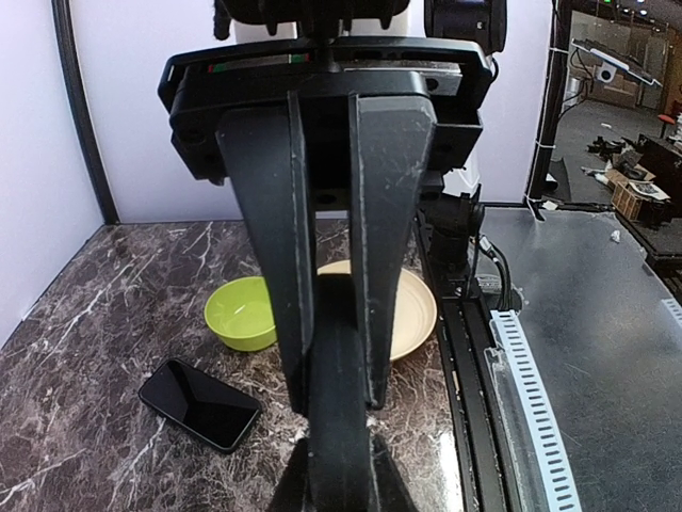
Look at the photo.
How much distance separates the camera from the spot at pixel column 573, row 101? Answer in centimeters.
That's 59.9 cm.

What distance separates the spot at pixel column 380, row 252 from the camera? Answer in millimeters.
84 mm, roughly.

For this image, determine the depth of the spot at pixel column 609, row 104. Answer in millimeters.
The depth is 4473 mm.

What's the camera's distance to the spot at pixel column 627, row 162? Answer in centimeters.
About 255.3 cm from the camera.

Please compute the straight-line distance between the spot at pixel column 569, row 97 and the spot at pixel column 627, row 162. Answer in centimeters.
About 304.8 cm, straight-line.

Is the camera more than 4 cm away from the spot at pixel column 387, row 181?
yes

